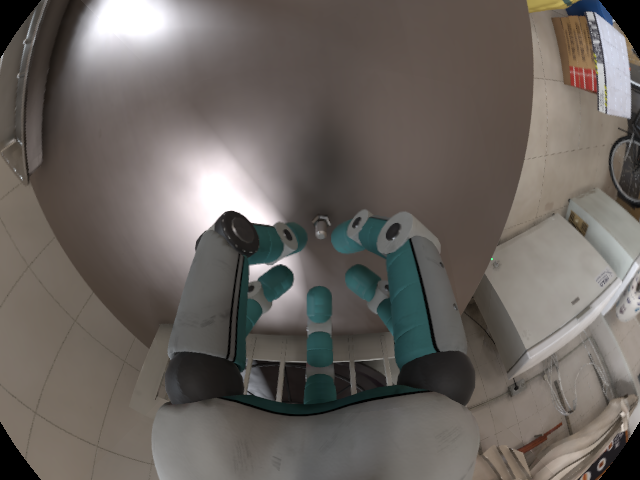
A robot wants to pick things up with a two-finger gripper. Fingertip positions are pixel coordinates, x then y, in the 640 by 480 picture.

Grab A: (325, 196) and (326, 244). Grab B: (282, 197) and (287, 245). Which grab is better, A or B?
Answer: A

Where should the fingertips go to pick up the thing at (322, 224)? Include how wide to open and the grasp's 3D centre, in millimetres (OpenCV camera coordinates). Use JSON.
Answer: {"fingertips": [[302, 222], [338, 221]], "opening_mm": 28, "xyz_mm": [0, -14, 172]}

